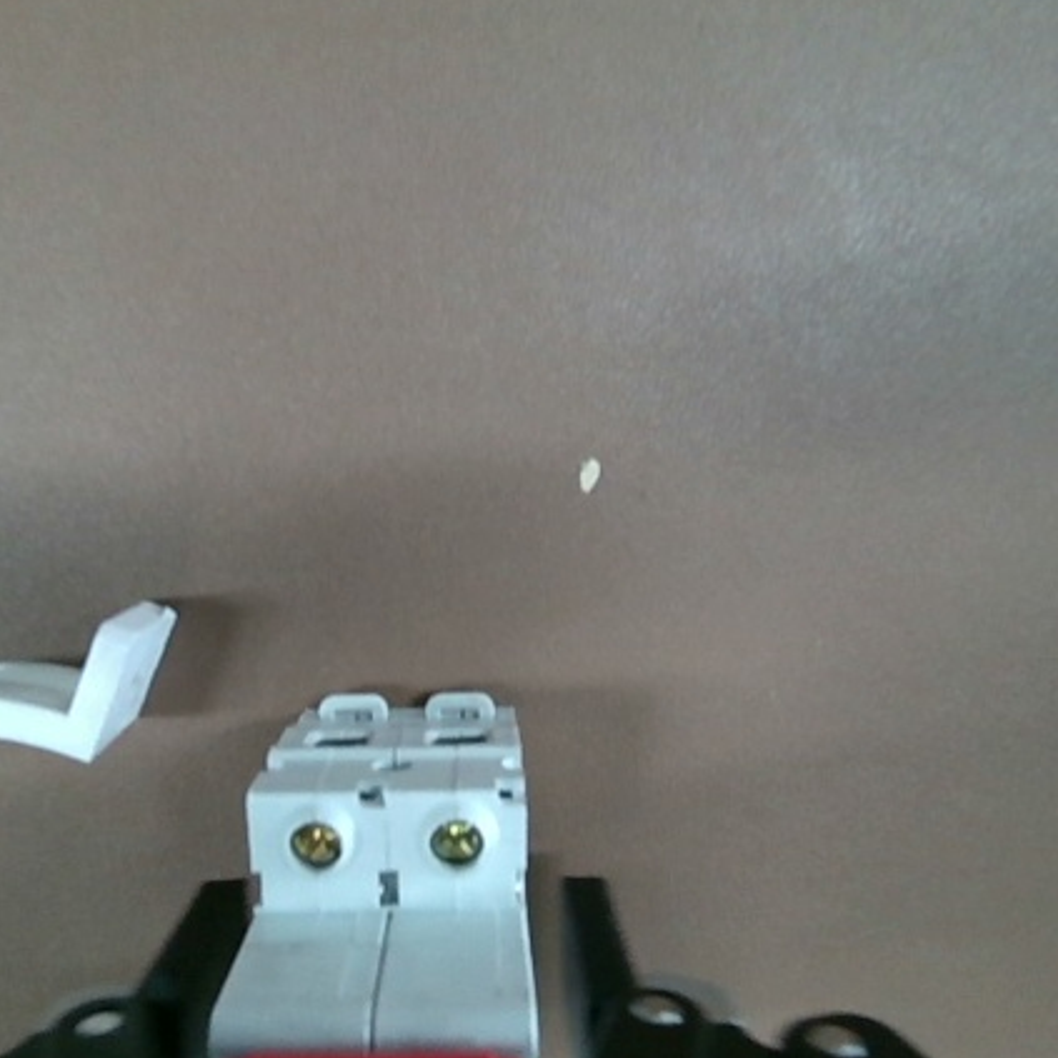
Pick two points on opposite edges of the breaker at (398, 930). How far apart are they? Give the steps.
Actual span ~ 3.4 cm
Edge pixels: (248, 930), (526, 930)
Span in pixels = 526 - 248 = 278 px
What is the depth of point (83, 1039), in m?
0.11
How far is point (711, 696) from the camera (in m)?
0.16
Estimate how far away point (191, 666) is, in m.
0.16
